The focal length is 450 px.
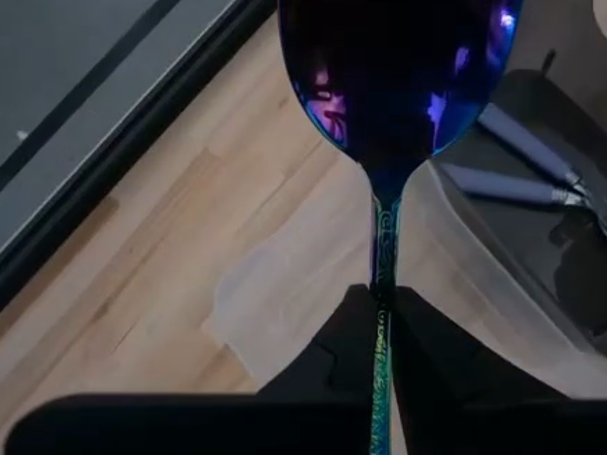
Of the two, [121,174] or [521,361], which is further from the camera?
[121,174]

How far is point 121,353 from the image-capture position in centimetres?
31.7

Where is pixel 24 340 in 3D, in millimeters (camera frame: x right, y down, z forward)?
(-197, 81, 337)

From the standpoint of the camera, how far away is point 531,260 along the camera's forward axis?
0.878ft

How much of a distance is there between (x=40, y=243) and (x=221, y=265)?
0.136m

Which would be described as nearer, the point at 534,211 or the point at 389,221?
the point at 389,221

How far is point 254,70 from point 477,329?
0.822ft

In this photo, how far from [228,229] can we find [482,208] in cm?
17.4

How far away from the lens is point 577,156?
0.276m

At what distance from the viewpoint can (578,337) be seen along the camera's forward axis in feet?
0.822

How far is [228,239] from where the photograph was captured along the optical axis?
12.64 inches

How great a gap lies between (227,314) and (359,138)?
0.242m

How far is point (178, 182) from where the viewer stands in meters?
0.343

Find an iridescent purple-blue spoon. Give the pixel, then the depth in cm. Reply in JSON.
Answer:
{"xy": [400, 64], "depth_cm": 7.7}

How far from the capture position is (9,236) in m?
0.343

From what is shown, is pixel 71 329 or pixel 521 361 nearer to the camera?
pixel 521 361

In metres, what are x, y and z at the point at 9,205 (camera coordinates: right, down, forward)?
(-0.216, -0.016, 0.352)

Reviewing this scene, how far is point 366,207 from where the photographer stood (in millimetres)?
304
